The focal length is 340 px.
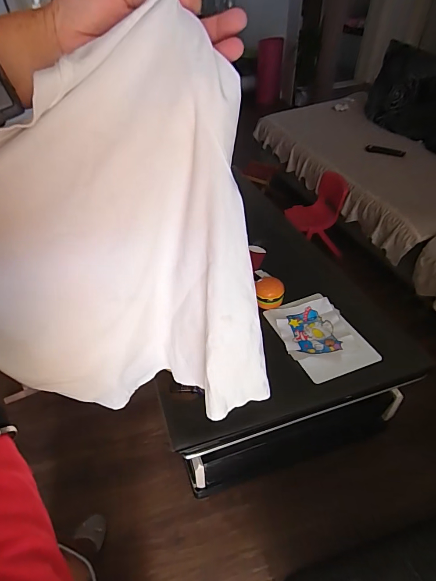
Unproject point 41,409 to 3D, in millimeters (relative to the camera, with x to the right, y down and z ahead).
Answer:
(-672, 454, 1206)

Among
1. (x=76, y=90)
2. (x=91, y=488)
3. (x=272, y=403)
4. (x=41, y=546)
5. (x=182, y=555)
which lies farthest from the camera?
(x=91, y=488)

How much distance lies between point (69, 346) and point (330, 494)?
99.8 centimetres

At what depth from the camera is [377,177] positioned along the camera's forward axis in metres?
1.96

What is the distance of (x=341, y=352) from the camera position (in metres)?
0.92

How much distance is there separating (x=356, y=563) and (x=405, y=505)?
0.45 metres

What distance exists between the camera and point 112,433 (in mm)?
1173

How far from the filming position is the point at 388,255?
1.59m

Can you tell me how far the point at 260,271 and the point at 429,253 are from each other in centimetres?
72.7

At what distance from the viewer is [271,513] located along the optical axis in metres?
0.98

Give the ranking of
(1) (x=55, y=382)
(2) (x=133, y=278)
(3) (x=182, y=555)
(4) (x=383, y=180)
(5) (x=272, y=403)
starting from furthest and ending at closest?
(4) (x=383, y=180), (3) (x=182, y=555), (5) (x=272, y=403), (1) (x=55, y=382), (2) (x=133, y=278)

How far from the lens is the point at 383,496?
1026 mm

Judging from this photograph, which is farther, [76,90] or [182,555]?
[182,555]

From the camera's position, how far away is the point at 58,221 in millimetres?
325

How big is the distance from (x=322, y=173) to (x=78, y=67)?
1.91 metres

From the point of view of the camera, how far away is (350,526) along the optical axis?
100.1cm

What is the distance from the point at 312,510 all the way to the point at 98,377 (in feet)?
2.82

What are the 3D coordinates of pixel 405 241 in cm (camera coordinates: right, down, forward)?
(77.9, -19.7, 151.3)

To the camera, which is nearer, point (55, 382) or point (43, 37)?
point (43, 37)

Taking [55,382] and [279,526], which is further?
[279,526]

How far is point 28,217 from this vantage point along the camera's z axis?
1.027ft

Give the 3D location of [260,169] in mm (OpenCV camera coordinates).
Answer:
(279, -813, 2409)

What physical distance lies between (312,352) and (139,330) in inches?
23.08
